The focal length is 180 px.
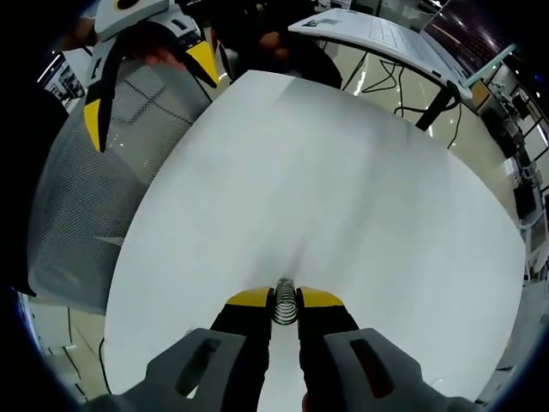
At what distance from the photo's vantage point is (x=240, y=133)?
0.794ft

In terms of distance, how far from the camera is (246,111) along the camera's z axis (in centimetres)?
25.7

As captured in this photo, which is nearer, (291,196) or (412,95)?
(291,196)

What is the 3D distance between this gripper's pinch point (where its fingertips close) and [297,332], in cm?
8.1

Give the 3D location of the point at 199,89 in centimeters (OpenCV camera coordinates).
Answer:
(-14.4, -21.1, 24.5)

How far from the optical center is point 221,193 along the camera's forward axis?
0.21 metres

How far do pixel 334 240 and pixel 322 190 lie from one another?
61 mm

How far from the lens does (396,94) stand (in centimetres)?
137.0

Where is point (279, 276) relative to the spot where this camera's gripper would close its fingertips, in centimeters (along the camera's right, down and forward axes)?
(-0.6, 0.9, 5.8)

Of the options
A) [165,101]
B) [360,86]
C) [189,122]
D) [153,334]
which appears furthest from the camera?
[360,86]

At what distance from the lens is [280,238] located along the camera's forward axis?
19.7 centimetres

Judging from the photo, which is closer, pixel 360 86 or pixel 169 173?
pixel 169 173

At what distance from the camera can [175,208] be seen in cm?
20.7

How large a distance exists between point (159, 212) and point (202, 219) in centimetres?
6.8

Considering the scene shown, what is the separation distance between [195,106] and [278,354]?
1.260 feet

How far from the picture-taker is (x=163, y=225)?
0.654ft

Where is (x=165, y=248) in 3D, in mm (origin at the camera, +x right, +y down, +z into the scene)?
(-146, 48, 190)

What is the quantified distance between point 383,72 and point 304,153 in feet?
8.13

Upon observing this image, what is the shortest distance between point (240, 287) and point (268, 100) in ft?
0.92

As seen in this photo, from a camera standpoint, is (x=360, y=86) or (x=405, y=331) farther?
(x=360, y=86)

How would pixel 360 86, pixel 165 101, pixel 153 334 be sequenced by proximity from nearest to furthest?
pixel 153 334
pixel 165 101
pixel 360 86

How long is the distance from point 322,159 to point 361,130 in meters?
0.10

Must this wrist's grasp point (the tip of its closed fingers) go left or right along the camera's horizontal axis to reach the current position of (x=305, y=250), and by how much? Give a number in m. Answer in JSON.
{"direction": "right", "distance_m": 0.022}

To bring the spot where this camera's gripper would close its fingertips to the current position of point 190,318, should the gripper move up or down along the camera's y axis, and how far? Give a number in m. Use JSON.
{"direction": "down", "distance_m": 0.066}

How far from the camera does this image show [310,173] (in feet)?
0.72

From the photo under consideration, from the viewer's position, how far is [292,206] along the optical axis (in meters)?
0.21

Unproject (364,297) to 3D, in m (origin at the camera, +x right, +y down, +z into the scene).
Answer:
(0.094, 0.100, 0.175)
